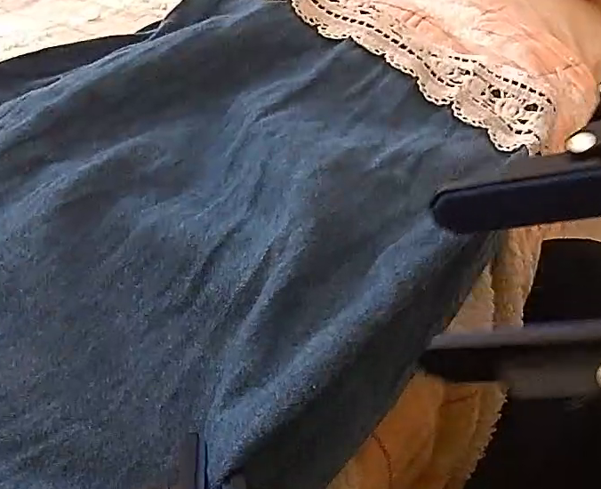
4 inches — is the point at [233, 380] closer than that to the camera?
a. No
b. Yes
a. No
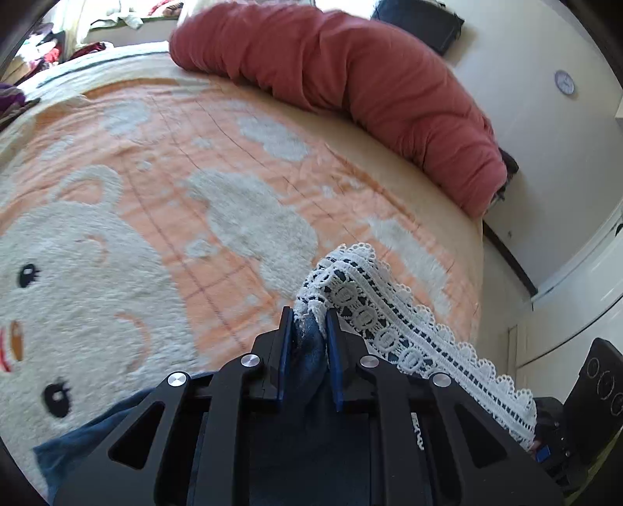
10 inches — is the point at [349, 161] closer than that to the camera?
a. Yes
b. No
b. No
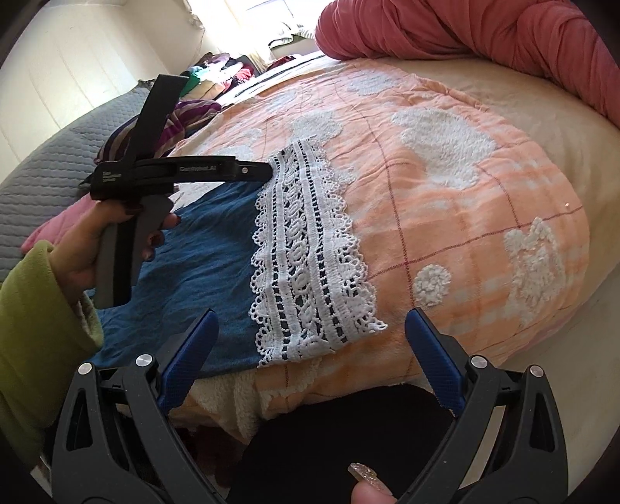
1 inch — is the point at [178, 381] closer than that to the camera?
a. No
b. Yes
a. No
